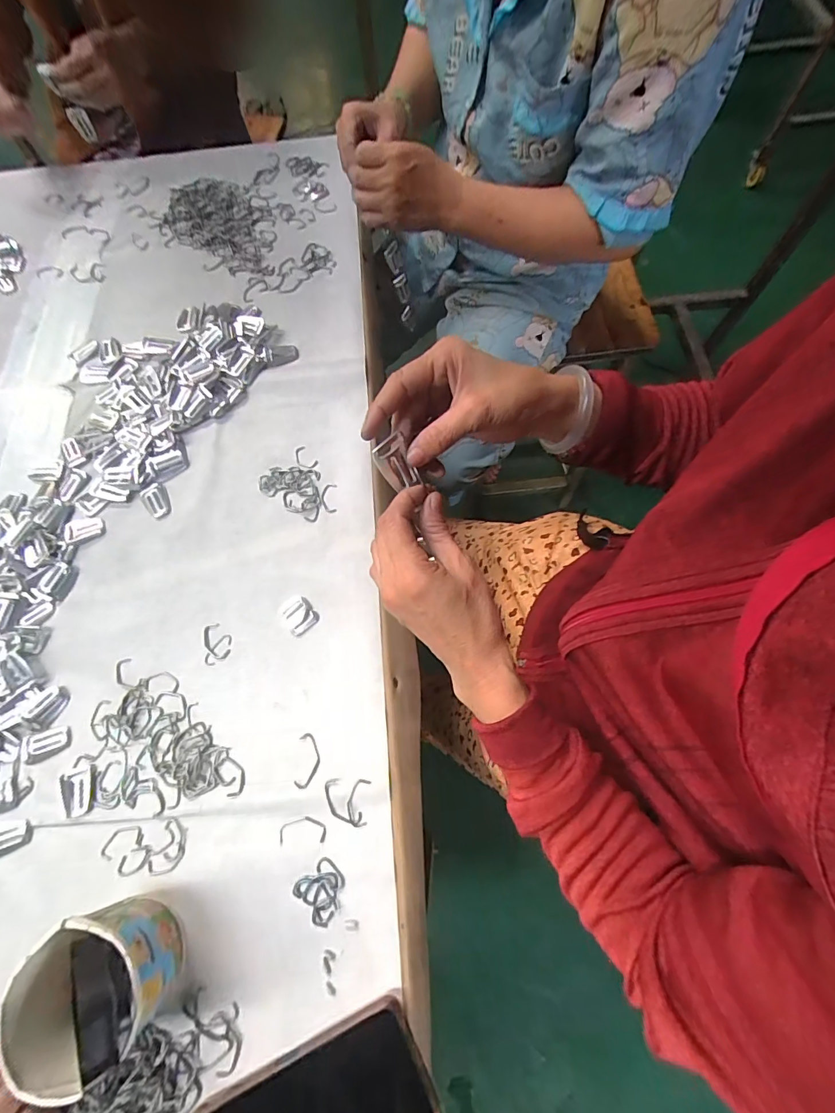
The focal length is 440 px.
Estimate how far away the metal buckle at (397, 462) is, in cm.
29.8
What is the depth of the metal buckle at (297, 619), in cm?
44.9
